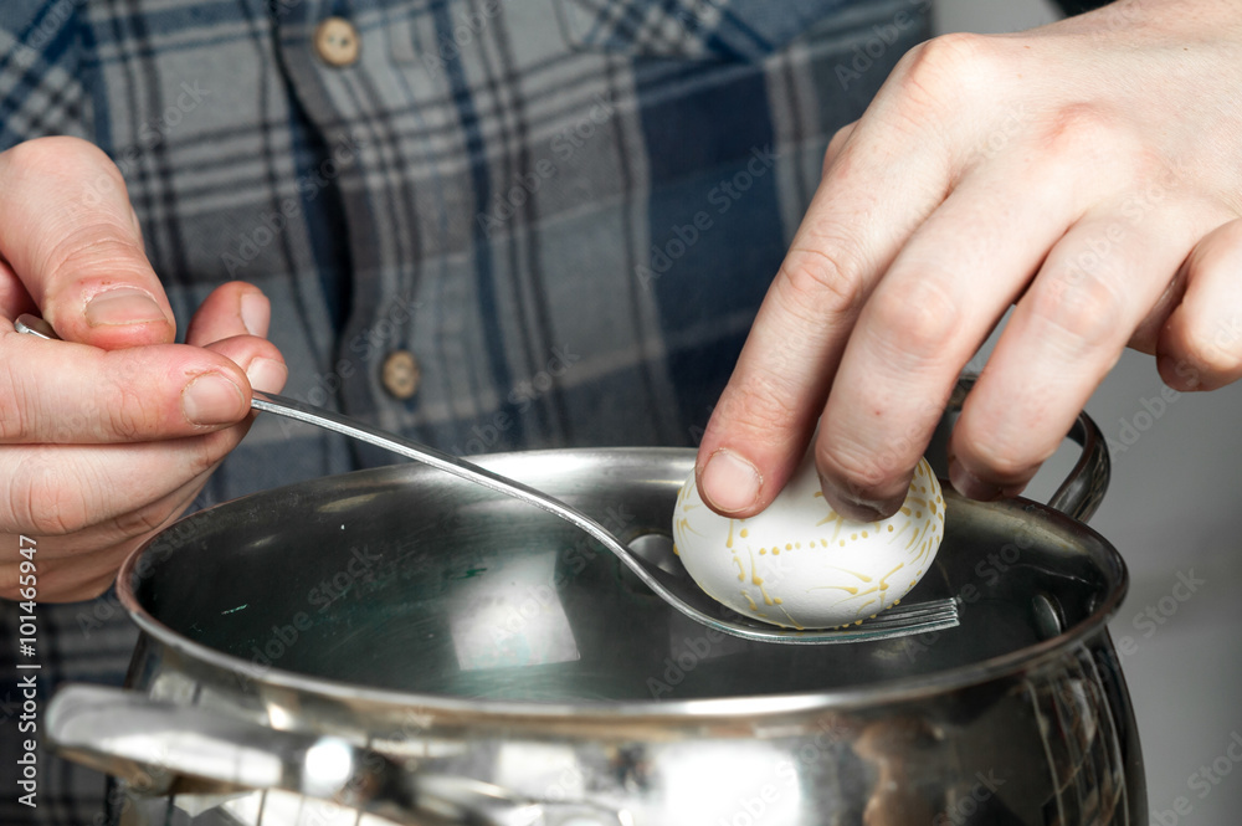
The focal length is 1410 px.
Q: How far apart are point x=696, y=660 and the white egg at pixel x=810, y=552 in real space, point to point? I need it in centimetres. Tell me briefly.
A: 4.5 cm
Q: Could you estimate how far the white egg at pixel x=810, y=552 is from the camera? I need it in centimetres. Tell me briefly.
A: 29.0 cm from the camera.
Q: Which is the closer of the two, point x=529, y=96 or point x=743, y=548? Tell me briefly.
A: Point x=743, y=548 is closer.
Q: distance camera point x=696, y=660
I need it in centimetres. Tell me briefly.
A: Maybe 31.8 cm.
Q: In this photo, does point x=984, y=629 lie less than 70 cm from the point the shot was taken from?
A: yep
